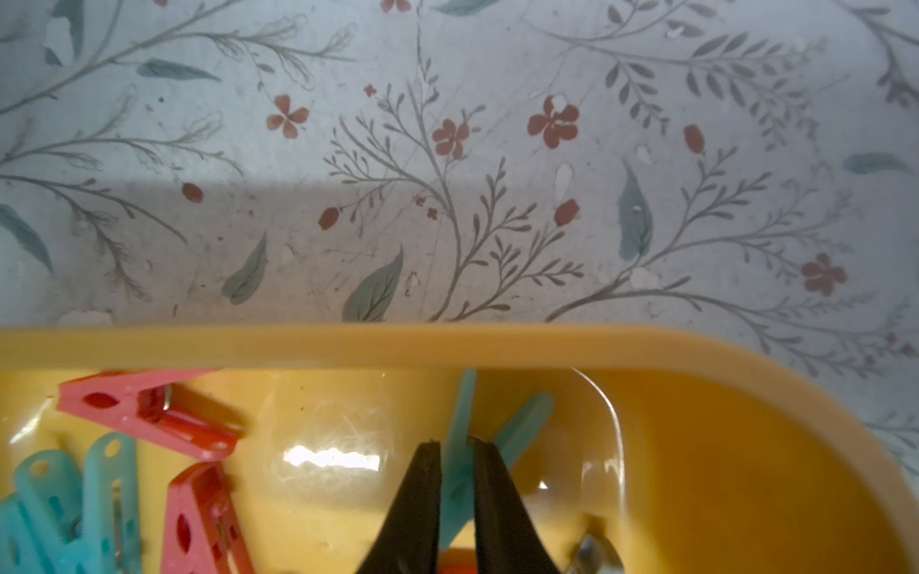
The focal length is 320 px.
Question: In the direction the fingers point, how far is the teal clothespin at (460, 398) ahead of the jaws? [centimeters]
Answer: Roughly 2.0 cm.

